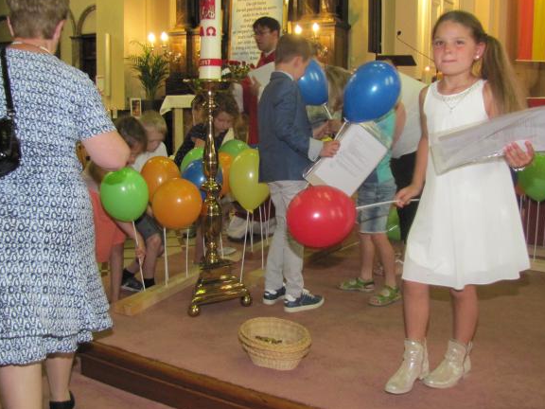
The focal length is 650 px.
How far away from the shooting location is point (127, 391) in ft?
9.12

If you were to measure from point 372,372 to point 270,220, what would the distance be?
2.64 metres

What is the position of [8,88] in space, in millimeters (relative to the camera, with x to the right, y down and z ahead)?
(-736, -324, 1802)

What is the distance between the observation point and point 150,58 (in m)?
10.2

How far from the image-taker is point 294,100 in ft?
10.1

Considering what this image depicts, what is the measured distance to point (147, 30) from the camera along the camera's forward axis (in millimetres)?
10722

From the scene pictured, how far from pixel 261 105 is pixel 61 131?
57.7 inches

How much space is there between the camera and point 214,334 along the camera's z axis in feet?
10.1

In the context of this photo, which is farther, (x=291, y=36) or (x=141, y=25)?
(x=141, y=25)

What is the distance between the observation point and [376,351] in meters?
2.87

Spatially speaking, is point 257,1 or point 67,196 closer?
point 67,196

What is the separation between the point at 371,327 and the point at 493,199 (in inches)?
44.0

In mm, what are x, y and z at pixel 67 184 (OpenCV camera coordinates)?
(-610, -61, 1925)

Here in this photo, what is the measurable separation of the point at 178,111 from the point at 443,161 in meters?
7.97

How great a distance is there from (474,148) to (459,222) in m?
0.31

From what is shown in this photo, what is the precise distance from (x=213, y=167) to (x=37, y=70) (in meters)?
1.59

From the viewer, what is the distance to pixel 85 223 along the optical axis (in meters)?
2.02

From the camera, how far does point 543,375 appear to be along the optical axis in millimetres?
2627

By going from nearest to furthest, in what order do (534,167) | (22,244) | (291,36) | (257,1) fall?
(22,244) < (291,36) < (534,167) < (257,1)

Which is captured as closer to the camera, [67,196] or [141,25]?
[67,196]

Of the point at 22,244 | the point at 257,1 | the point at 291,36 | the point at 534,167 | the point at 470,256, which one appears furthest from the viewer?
the point at 257,1

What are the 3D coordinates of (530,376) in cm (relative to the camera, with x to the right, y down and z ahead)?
(104, 69, 262)

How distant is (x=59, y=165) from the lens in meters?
1.90
